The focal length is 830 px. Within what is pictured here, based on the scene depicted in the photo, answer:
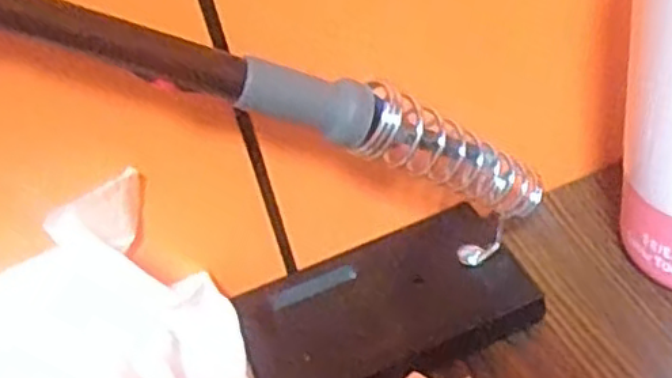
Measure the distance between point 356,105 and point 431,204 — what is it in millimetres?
101

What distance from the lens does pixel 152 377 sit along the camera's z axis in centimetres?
26.7

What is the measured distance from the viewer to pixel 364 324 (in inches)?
12.88

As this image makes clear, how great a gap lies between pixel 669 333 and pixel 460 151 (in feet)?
0.368

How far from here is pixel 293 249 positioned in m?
0.341

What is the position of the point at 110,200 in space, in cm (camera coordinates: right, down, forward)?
(-7.2, 0.4, 27.8)

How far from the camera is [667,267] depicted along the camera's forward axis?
30.9 cm

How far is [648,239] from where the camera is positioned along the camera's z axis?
31.2cm

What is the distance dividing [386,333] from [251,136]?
3.63 inches

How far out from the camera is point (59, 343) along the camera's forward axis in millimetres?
265

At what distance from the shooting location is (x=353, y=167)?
13.08 inches

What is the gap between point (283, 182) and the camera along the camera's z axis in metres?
0.321

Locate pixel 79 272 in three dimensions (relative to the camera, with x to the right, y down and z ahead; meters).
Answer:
(-0.081, 0.027, 0.276)

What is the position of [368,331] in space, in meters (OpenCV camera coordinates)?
(0.013, 0.056, 0.325)

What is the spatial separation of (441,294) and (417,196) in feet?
0.151

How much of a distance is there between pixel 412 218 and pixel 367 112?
9.5cm

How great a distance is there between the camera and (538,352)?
0.312 m
